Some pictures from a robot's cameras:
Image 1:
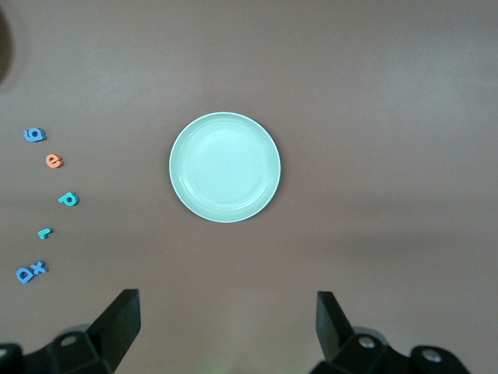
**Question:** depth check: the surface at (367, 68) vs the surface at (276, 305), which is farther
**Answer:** the surface at (276, 305)

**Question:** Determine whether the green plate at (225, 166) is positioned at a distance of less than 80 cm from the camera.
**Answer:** yes

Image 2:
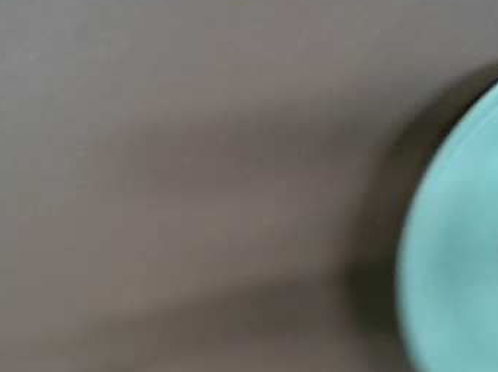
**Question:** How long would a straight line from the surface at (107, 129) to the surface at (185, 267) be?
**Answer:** 7.0 cm

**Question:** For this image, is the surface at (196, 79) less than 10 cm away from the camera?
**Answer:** no

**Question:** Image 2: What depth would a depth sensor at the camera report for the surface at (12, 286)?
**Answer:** 24.8 cm

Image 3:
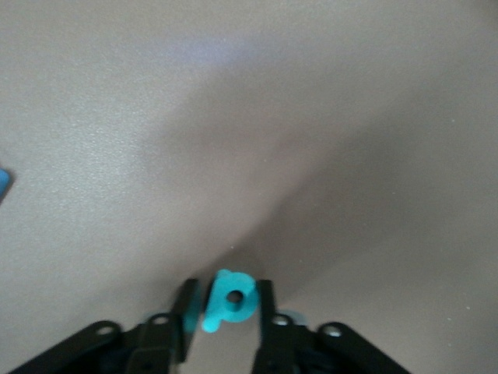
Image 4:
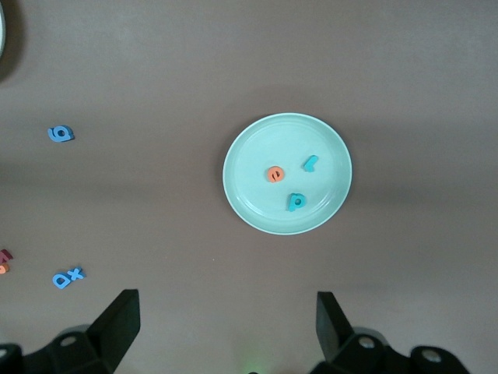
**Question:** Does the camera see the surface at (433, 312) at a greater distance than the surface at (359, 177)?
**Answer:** yes

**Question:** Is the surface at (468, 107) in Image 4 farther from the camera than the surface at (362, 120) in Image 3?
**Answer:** yes

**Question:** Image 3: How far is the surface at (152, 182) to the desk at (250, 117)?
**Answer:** 5.7 cm

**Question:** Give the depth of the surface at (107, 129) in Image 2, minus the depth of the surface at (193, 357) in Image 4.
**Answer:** -40.2 cm

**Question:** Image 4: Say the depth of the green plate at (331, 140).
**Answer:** 45.5 cm

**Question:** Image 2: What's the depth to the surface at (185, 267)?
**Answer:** 25.6 cm

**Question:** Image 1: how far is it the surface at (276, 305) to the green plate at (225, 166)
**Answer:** 30.3 cm

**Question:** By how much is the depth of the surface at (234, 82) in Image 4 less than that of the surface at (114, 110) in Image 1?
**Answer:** 10.6 cm

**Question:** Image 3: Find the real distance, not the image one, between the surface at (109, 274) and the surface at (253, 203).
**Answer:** 8.2 cm

